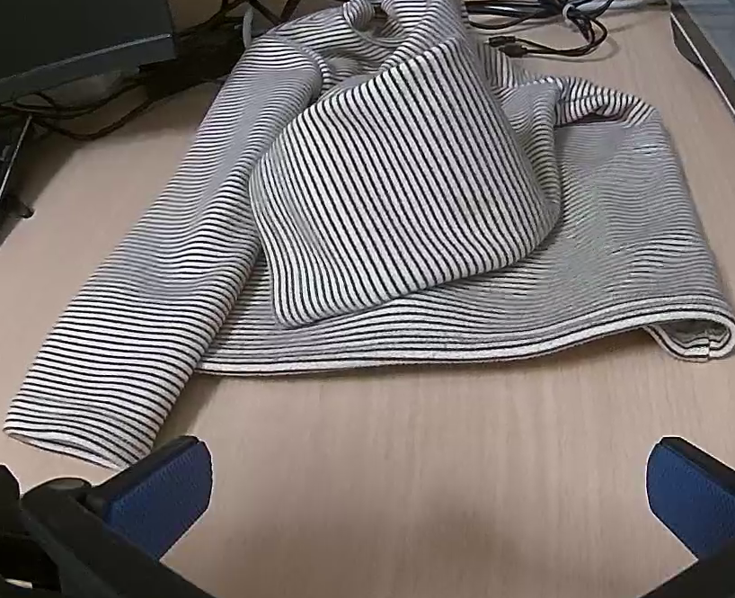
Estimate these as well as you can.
Operator: Estimate how far from the lens the surface at [322, 463] is. (in inches) A rough figure will do.
Robot: 11
Operator: Taking depth into account, what's the distance between the surface at [470, 229] and the surface at [655, 392] in inches? A rough figure will do.
Robot: 4
Operator: Say whether the surface at [470, 229] is located less than 8 in from the camera that shot this. (yes/no)
Robot: No.
